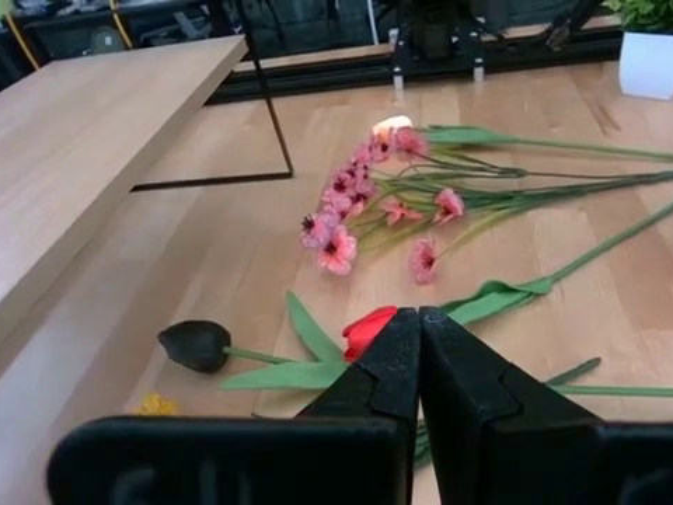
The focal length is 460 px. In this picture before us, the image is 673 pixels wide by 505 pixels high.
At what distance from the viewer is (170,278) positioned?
403 mm

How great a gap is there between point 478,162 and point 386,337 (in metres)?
0.380

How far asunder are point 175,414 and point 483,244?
252 millimetres

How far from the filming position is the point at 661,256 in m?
0.309

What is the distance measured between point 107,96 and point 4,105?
0.305 ft

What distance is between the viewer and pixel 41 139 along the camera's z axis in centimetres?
29.5

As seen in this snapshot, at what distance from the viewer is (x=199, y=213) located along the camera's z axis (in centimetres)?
47.1

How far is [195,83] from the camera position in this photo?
0.324m

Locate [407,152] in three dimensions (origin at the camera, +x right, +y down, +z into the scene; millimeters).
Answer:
(67, -94, 422)

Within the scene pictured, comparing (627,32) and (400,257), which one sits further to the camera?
(627,32)

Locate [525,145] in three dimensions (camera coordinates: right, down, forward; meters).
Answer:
(0.192, -0.109, 0.450)

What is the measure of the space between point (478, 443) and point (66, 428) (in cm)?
32.3

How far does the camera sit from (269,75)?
69.6 centimetres

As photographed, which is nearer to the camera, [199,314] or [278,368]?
[278,368]

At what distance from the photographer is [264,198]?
47.1cm

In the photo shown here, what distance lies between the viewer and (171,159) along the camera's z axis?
1.893ft

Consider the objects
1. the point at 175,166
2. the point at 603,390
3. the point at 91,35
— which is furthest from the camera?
the point at 91,35

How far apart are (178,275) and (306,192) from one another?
14.6 cm

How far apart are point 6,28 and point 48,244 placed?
2.105m

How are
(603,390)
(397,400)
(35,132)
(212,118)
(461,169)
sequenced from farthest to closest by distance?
(212,118) > (461,169) > (35,132) > (603,390) > (397,400)

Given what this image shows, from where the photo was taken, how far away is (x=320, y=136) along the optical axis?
550 mm

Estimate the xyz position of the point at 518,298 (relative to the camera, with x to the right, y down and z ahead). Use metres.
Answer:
(0.123, 0.031, 0.298)
